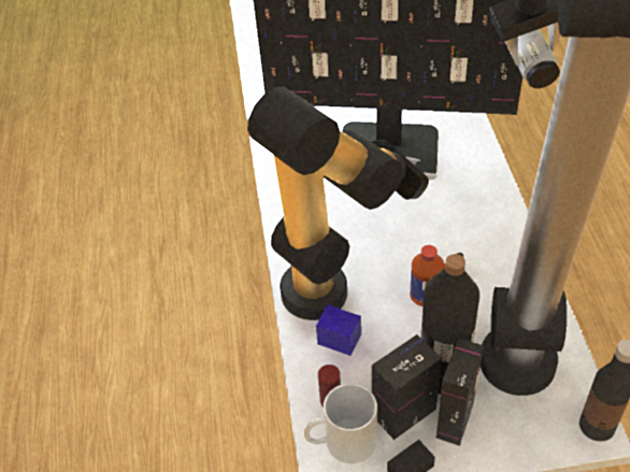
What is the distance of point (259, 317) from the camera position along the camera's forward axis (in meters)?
2.542

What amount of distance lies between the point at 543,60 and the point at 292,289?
0.614 metres

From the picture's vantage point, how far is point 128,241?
9.102ft

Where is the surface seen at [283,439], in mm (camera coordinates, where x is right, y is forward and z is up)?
(-85, 2270, -543)

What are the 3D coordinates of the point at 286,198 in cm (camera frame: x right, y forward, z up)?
(-4.7, 140.0, 6.2)

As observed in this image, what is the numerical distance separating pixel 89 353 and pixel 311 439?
127.7 cm

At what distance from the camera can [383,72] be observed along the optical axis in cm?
174.3

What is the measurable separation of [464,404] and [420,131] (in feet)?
2.585

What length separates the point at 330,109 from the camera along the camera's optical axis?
2013 millimetres

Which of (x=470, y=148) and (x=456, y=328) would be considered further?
(x=470, y=148)

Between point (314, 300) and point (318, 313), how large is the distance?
1.02 inches

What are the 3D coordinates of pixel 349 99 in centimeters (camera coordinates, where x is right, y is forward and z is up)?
(7.4, 180.7, 29.1)

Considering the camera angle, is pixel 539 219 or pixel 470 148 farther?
pixel 470 148

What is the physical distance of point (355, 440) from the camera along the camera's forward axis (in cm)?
134.8

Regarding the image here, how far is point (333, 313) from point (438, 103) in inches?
21.06

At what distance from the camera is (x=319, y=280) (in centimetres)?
152.1

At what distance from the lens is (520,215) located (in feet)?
5.760

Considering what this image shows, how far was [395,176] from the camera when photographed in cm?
145.6

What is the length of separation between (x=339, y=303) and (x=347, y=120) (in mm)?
552

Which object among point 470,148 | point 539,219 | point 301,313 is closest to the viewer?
point 539,219

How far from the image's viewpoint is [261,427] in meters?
2.297

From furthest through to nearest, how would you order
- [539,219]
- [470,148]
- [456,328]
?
1. [470,148]
2. [456,328]
3. [539,219]
